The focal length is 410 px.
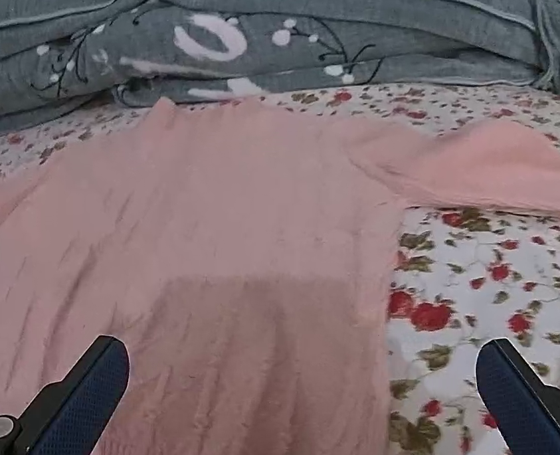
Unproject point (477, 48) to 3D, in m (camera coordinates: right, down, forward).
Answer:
(0.266, -0.245, 0.472)

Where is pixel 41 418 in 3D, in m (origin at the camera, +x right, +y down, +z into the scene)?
(-0.052, 0.041, 0.070)

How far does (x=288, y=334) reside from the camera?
21.0cm

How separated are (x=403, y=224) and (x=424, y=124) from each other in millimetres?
178

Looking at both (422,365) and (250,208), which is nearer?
(422,365)

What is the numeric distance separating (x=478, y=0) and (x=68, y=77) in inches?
22.64

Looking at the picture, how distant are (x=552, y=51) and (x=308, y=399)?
0.534 metres

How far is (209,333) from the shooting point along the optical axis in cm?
21.6

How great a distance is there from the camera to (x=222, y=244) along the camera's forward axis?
28.1cm

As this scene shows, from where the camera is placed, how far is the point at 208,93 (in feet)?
1.684

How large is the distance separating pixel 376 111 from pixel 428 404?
351 mm

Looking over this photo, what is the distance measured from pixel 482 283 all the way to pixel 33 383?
10.70 inches

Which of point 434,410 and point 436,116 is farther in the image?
point 436,116

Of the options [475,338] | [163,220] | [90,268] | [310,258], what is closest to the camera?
[475,338]

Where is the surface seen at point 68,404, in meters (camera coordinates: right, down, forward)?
(-0.048, 0.040, 0.078)

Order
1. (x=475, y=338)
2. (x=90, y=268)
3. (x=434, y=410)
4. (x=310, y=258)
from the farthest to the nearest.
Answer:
(x=90, y=268) → (x=310, y=258) → (x=475, y=338) → (x=434, y=410)

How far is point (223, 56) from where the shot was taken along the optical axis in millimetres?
491

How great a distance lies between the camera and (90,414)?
8.6 cm

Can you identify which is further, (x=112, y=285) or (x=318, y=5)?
(x=318, y=5)

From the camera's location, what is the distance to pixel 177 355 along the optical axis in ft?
0.684

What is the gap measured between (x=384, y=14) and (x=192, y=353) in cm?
44.8

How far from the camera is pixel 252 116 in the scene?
446 mm

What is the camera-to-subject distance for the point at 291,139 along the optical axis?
394mm
